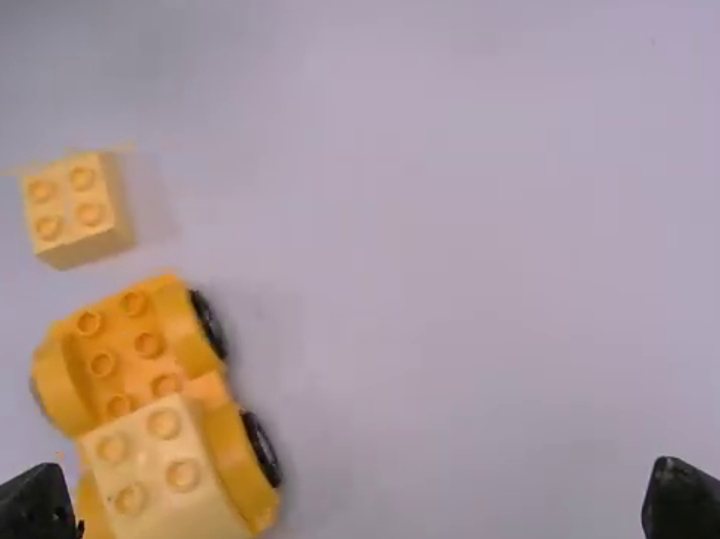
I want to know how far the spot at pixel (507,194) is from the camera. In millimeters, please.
Approximately 242 millimeters
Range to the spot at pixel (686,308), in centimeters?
Approximately 22.4 centimeters
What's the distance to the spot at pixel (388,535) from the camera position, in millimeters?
Approximately 197 millimeters
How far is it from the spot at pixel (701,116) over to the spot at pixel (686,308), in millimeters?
Approximately 90 millimeters
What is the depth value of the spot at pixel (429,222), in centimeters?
Approximately 23.7 centimeters
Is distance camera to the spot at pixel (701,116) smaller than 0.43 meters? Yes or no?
Yes
